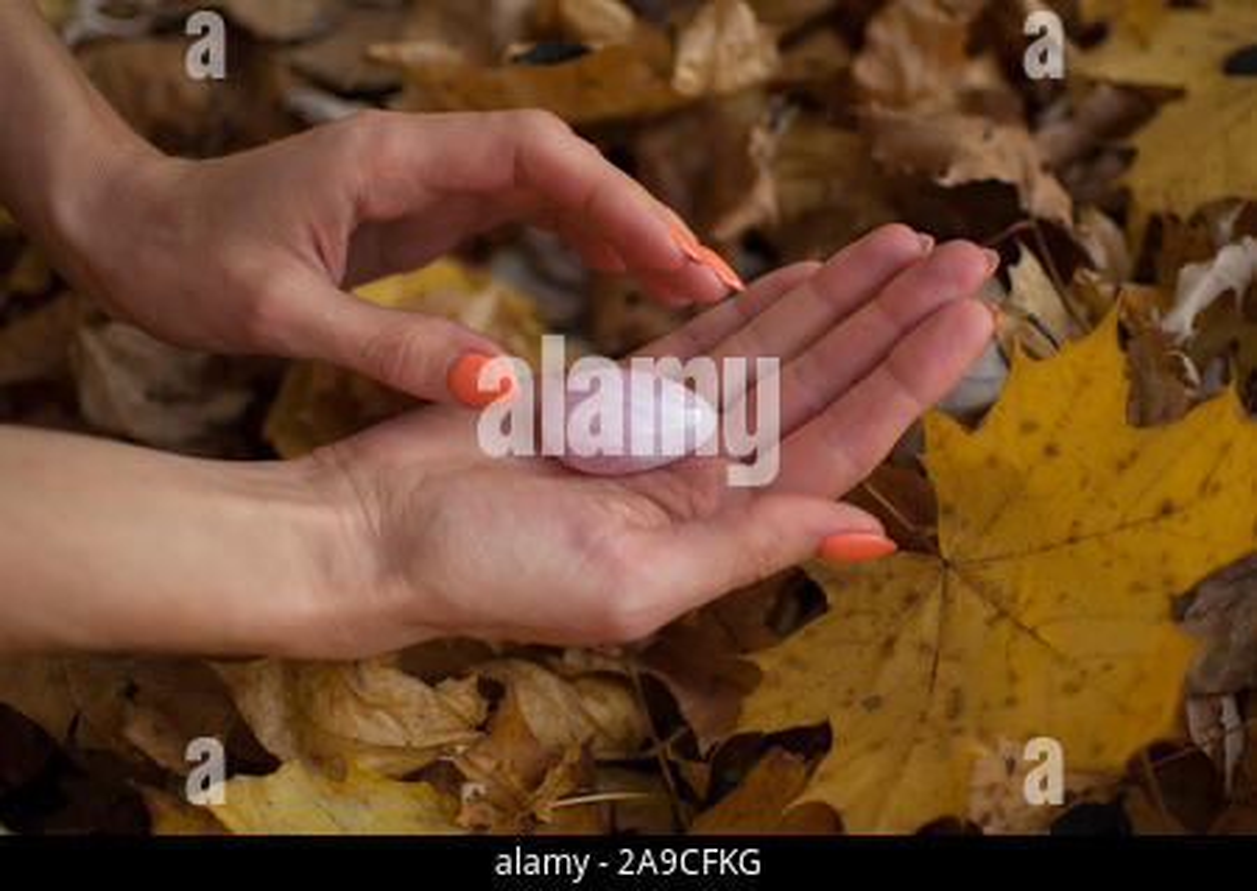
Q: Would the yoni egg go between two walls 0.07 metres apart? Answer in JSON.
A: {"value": true}
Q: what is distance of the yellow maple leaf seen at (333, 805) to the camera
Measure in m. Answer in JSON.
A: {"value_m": 0.479}
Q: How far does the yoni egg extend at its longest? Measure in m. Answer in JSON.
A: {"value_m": 0.047}
